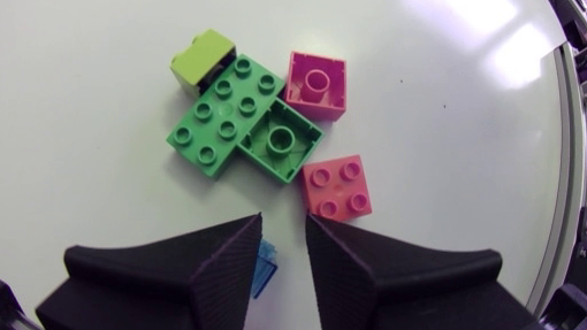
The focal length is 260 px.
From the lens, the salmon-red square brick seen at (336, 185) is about 12.9 centimetres away.
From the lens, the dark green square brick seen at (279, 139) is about 13.2 centimetres away.
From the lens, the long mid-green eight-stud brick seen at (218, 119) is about 12.6 centimetres away.
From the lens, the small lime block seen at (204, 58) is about 11.7 centimetres away.
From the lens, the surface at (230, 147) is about 12.4 centimetres away.
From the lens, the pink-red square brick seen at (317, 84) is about 13.9 centimetres away.
